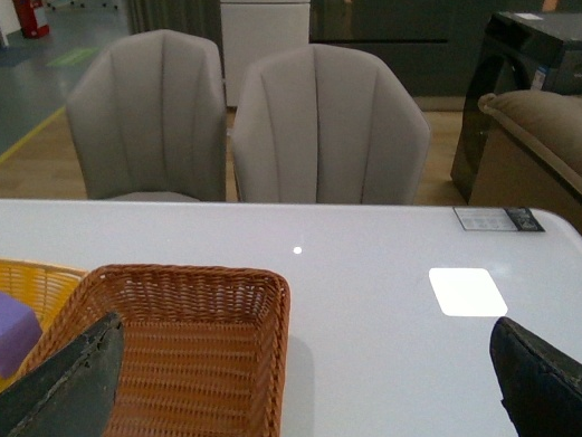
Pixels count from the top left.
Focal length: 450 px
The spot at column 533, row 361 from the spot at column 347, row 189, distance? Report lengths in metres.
1.044 metres
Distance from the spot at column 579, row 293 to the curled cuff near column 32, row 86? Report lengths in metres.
The camera can't see the curled cuff from here.
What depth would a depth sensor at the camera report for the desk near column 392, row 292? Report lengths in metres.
0.626 metres
